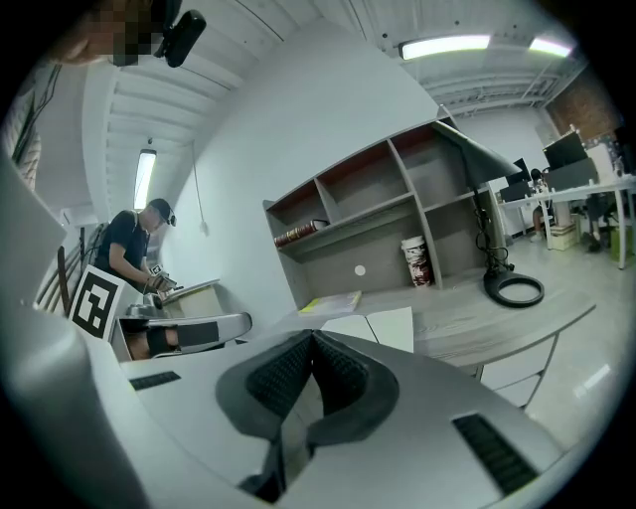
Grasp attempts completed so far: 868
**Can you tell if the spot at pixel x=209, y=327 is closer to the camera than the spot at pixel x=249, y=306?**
Yes.

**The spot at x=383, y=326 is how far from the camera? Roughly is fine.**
345mm.

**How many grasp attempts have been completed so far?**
So far, 868 grasp attempts have been completed.

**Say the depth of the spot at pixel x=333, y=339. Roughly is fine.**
97mm.

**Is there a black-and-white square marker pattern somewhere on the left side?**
Yes, there is.

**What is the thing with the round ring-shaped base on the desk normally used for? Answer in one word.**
Lighting

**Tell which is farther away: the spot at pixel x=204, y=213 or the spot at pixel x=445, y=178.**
The spot at pixel x=204, y=213.

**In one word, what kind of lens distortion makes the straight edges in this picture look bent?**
Fisheye

